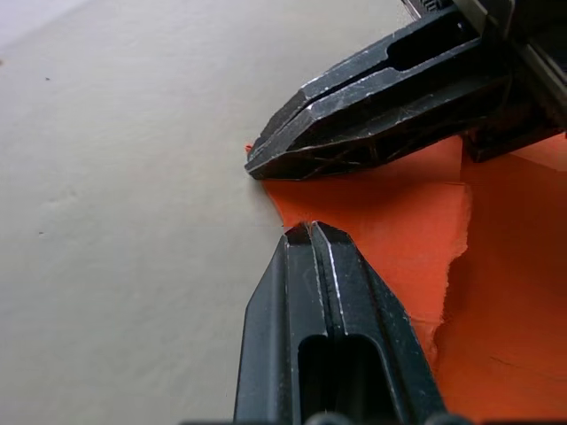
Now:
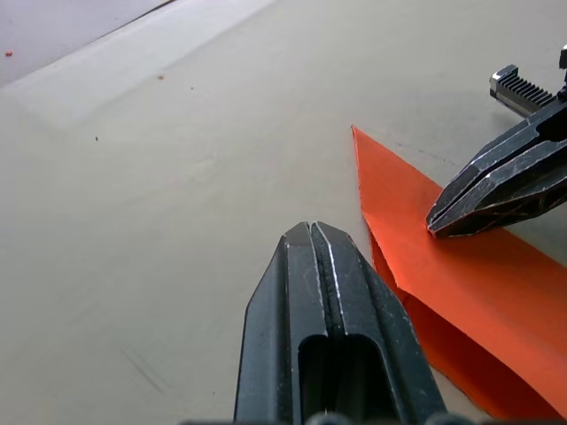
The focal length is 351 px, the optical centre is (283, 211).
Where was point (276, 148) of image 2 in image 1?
[178, 166]
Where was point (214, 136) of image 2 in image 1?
[85, 153]
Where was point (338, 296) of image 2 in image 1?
on the gripper
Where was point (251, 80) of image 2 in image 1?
[145, 67]
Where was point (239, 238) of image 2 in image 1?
[114, 323]
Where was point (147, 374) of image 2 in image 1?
out of view
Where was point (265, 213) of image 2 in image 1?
[158, 275]
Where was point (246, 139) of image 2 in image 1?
[134, 155]
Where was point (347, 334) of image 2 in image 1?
on the gripper
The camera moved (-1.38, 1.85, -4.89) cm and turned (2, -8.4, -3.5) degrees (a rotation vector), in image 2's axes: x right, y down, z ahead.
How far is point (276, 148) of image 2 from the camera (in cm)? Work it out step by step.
Same point in image 1: (178, 166)
Lens distortion: small
Corrected for the turn = (178, 166) rotated by (-2, 8.4, 3.5) degrees = (235, 175)
Parallax in x = 235 − 276 = -41 px
Pixels from centre = 235 − 283 = -48 px
Depth = (focal length × move right − pixels from centre × move ahead) ÷ parallax = (351 × (-1.38) − (-48) × (-4.89)) ÷ (-41) = (-484.38 − 234.72) ÷ (-41) = -719.1 ÷ (-41) = 17.5 cm
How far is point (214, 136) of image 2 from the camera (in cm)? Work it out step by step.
Same point in image 1: (85, 153)
Lens distortion: small
Corrected for the turn = (85, 153) rotated by (-2, 8.4, 3.5) degrees = (152, 159)
Parallax in x = 152 − 214 = -62 px
Pixels from centre = 152 − 283 = -131 px
Depth = (focal length × move right − pixels from centre × move ahead) ÷ parallax = (351 × (-1.38) − (-131) × (-4.89)) ÷ (-62) = (-484.38 − 640.59) ÷ (-62) = -1124.97 ÷ (-62) = 18.1 cm
